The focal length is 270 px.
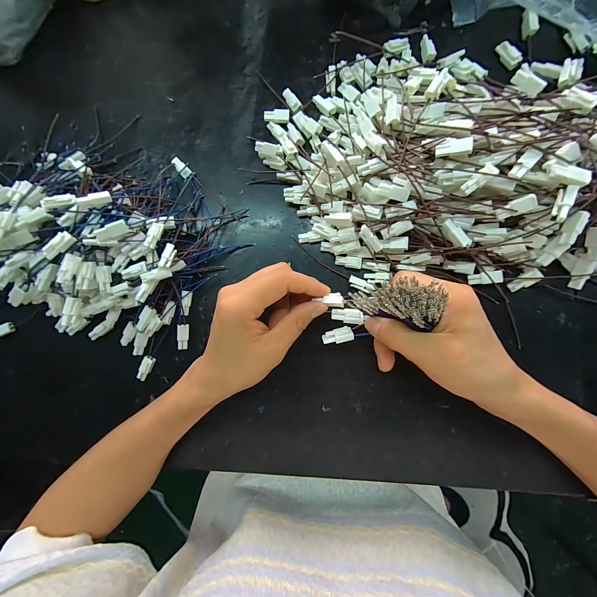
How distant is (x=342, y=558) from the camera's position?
8.38 inches

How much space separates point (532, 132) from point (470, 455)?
270 mm

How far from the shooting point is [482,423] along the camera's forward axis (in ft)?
0.807

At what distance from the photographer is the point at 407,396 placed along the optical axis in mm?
255

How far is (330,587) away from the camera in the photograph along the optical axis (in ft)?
0.632

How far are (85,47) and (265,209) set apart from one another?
1.047 ft

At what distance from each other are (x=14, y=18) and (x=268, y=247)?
1.287 feet

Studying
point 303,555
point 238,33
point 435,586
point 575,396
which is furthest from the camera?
point 238,33

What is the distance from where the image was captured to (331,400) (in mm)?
265

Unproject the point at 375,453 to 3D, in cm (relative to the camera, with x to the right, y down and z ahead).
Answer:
(7.2, 14.4, 26.0)

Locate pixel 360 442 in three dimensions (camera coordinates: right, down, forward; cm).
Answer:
(5.8, 13.4, 26.1)

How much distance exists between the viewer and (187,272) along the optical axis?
0.272 metres

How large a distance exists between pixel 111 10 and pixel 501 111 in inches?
18.06

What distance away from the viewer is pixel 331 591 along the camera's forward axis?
7.48 inches

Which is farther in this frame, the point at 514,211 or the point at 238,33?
the point at 238,33

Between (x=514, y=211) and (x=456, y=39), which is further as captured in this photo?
(x=456, y=39)

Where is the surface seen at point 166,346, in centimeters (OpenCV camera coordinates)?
(-13.6, 4.8, 28.5)

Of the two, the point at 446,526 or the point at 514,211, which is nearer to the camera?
the point at 514,211

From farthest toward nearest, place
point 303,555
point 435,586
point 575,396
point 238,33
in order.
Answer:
point 238,33 → point 575,396 → point 303,555 → point 435,586

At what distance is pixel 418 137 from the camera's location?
229 mm

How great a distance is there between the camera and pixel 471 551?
9.09 inches

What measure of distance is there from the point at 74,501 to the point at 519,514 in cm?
137.2

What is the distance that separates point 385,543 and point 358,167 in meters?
0.307
